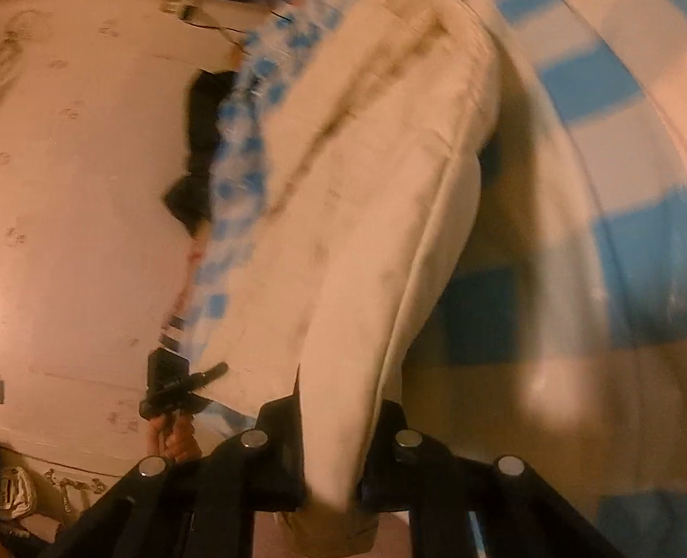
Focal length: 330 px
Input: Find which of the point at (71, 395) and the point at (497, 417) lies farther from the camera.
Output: The point at (71, 395) lies farther out.
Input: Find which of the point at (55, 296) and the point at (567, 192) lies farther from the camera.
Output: The point at (55, 296) lies farther out.
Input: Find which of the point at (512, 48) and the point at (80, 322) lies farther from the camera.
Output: The point at (80, 322) lies farther out.
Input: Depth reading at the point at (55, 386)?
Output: Roughly 0.694 meters from the viewpoint.
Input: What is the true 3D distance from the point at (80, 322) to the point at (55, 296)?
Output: Around 0.127 meters, point to point.
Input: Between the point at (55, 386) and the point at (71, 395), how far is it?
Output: I get 0.065 meters.
